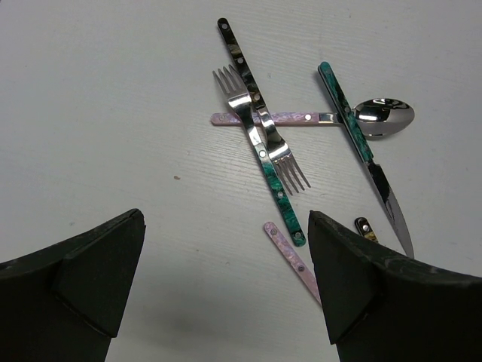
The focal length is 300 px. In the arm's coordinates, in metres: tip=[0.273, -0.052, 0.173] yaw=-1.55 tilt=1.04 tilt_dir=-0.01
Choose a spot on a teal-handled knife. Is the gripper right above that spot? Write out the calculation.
Teal-handled knife: at (392, 207)
Where the gripper would land: (223, 223)
Error right in the image ≈ 0.178 m
Error up in the image ≈ 0.016 m
Image right, in the arm's axes = (cos(yaw), sin(yaw)) = (cos(-1.55), sin(-1.55)) = (0.021, -1.000)
Image up, in the arm's axes = (-sin(yaw), cos(yaw)) = (1.000, 0.021)
Move = error right · image right + error up · image up = 0.178 · (0.021, -1.000) + 0.016 · (1.000, 0.021) = (0.020, -0.178) m
New position = tip + move = (0.273, -0.052) + (0.020, -0.178) = (0.293, -0.230) m
Distance to move = √(0.020² + (-0.178)²) = 0.179 m
Lined up (within 0.02 m)? 0.179 ≥ 0.02, so no
